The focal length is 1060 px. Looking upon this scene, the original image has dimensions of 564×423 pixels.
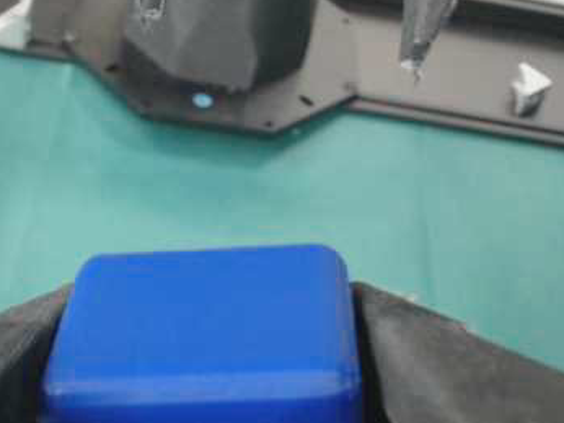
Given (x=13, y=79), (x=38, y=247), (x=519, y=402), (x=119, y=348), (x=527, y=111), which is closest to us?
(x=519, y=402)

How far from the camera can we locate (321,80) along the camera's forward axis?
69.5 centimetres

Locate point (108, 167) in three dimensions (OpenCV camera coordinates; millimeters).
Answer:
(-103, -26, 627)

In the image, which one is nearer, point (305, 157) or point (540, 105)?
point (305, 157)

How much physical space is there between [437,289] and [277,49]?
0.590ft

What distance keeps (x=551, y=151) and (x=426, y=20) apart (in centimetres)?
48.1

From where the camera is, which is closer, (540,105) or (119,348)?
(119,348)

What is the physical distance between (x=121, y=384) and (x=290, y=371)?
1.9 cm

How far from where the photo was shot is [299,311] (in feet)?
0.426

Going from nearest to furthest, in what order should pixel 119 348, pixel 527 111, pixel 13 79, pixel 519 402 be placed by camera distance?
pixel 519 402, pixel 119 348, pixel 13 79, pixel 527 111

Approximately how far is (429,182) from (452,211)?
2.6 centimetres

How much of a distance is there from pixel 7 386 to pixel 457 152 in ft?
2.024

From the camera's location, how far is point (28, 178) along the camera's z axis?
1.989 feet

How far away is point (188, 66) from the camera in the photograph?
2.180 feet

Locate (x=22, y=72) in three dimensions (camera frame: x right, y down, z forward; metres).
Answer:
(-0.164, -0.087, 0.665)

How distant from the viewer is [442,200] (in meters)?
0.673

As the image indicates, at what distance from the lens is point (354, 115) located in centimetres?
70.9

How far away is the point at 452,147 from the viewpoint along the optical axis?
27.96 inches

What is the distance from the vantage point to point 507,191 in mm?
693

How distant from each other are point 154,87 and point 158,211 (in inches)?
3.61

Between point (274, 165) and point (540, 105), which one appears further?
point (540, 105)

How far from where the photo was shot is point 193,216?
61.6 cm

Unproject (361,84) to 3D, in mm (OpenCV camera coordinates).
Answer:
(53, -86, 726)
